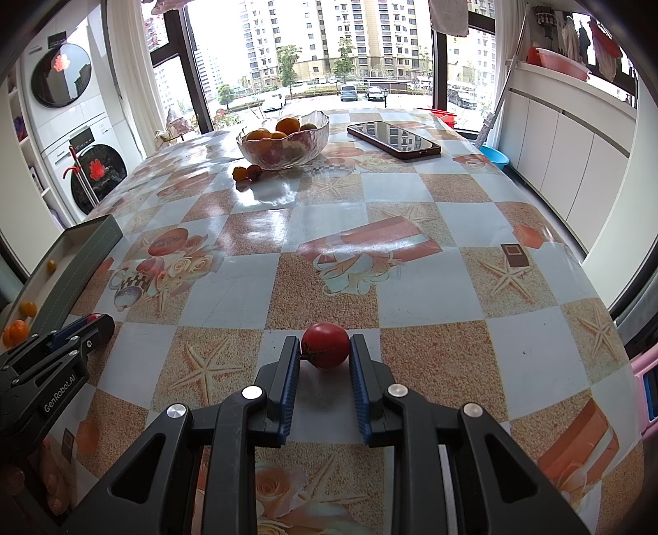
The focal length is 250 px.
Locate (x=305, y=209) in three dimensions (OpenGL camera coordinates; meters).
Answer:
(-0.015, 0.065, -0.223)

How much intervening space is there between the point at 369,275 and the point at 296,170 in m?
0.19

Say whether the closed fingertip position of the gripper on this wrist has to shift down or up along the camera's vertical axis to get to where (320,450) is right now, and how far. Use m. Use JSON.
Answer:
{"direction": "down", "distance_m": 0.040}

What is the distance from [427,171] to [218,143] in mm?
438

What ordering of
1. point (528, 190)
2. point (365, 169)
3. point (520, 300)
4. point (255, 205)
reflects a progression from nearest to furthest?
point (520, 300), point (255, 205), point (365, 169), point (528, 190)

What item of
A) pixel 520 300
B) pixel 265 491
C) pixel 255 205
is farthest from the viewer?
pixel 255 205

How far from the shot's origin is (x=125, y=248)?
235 mm

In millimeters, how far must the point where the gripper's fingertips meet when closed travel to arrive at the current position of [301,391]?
25

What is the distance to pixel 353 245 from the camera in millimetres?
183

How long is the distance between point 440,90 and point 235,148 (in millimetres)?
1721

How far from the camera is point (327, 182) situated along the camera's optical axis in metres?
0.25

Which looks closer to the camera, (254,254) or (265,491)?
(265,491)

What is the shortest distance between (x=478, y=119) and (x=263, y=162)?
2.06 m

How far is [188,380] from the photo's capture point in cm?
12.6

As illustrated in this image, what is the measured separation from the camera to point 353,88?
211.5 centimetres

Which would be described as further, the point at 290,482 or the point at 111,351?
the point at 111,351

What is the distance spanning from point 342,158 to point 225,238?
0.606 ft

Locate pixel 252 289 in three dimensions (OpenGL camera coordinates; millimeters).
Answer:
(-47, -5, -167)

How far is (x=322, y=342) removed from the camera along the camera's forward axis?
11.1 centimetres

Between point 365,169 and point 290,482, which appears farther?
point 365,169

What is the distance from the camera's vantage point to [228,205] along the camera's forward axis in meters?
0.25

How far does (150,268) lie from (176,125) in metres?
1.66

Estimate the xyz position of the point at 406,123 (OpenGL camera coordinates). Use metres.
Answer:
(0.158, 0.298, -0.391)

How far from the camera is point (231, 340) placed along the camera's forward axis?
0.14 m

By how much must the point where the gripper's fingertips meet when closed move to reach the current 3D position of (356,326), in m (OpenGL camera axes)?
(0.018, 0.012, -0.010)

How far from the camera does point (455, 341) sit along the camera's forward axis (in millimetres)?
124

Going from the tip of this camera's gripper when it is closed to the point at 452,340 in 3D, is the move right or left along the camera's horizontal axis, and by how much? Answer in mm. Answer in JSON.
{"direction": "right", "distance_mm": 71}
